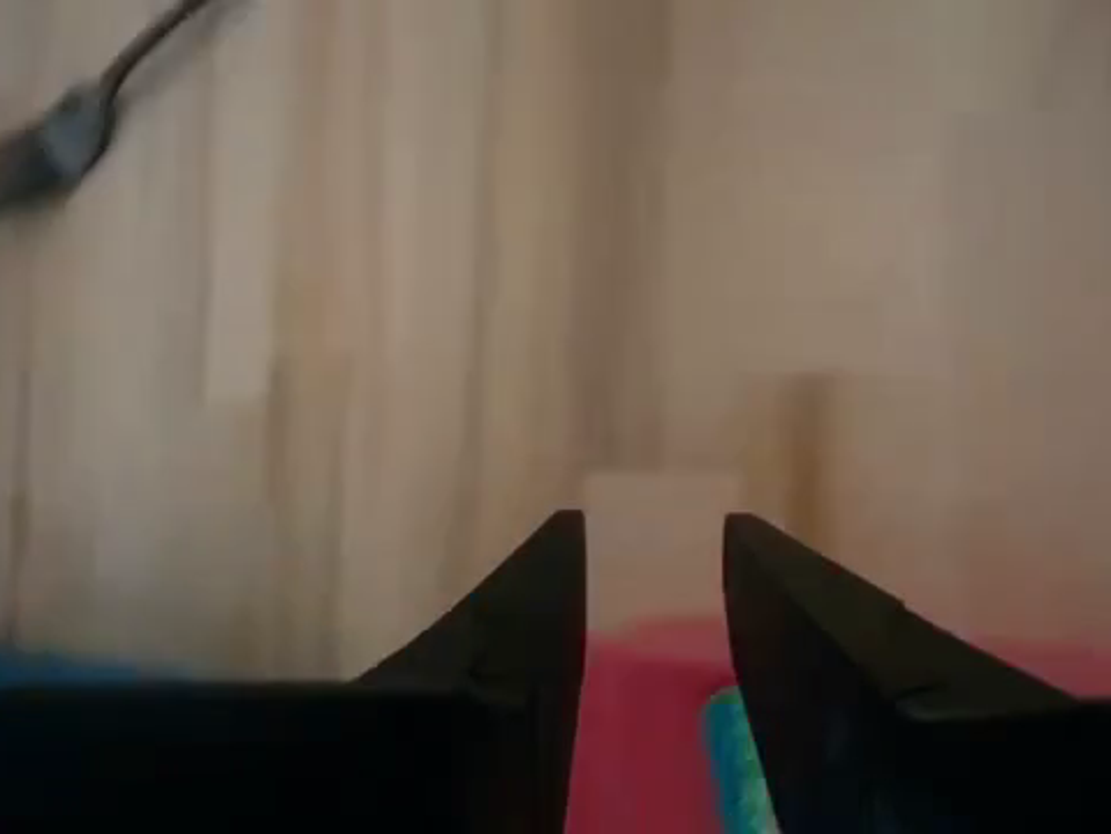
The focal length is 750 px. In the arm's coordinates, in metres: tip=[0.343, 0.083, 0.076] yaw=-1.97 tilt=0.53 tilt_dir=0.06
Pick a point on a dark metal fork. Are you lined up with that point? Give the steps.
Dark metal fork: at (35, 163)
Spot straight below the gripper: (730, 539)
Gap right in the picture ≈ -0.218 m
Gap up in the picture ≈ 0.118 m
Picture right, in the arm's axes = (cos(yaw), sin(yaw)) = (cos(-1.97), sin(-1.97)) = (-0.389, -0.921)
Picture up, in the arm's axes = (-sin(yaw), cos(yaw)) = (0.921, -0.389)
Move = gap right × picture right + gap up × picture up = -0.218 × (-0.389, -0.921) + 0.118 × (0.921, -0.389) = (0.193, 0.155) m
Target = tip + move = (0.343, 0.083) + (0.193, 0.155) = (0.536, 0.238) m
Length of the move = √(0.193² + 0.155²) = 0.248 m
Lined up (within 0.02 m)? 0.248 ≥ 0.02, so no
